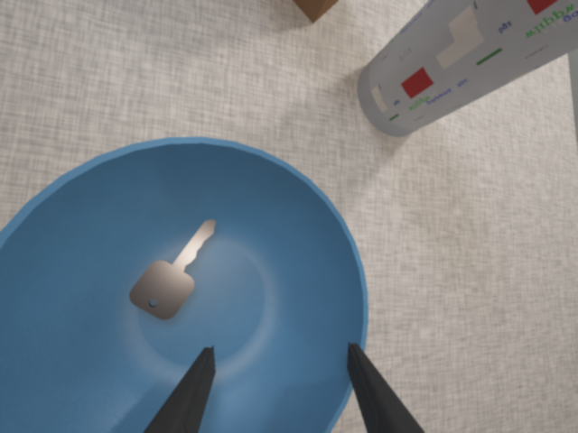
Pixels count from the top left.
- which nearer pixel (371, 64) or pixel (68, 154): pixel (68, 154)
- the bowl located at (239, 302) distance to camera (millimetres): 154
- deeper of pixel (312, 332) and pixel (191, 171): pixel (312, 332)
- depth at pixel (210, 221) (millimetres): 148
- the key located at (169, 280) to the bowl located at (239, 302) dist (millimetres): 41
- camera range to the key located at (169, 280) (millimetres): 137
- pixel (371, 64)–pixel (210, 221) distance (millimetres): 157
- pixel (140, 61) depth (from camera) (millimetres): 153
